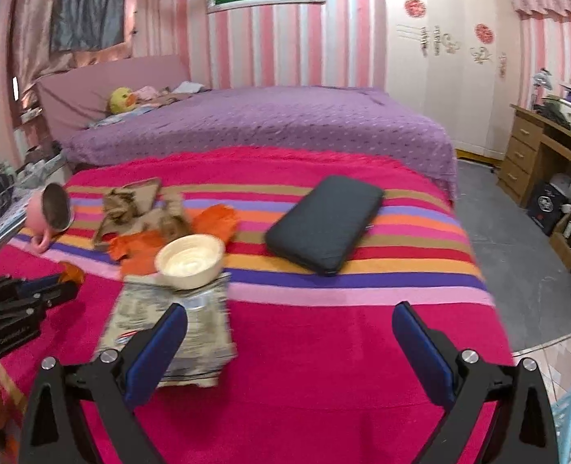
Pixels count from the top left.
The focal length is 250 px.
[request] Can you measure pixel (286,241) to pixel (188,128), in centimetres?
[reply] Around 92.8 centimetres, point to point.
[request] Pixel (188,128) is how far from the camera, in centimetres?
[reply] The depth is 93.1 centimetres.
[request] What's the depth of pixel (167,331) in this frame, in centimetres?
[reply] 8.8 centimetres or so.
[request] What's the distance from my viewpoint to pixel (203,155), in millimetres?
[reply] Around 399 millimetres.
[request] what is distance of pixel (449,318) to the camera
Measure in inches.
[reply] Around 6.3 inches.
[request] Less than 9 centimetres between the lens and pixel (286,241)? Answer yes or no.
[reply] no
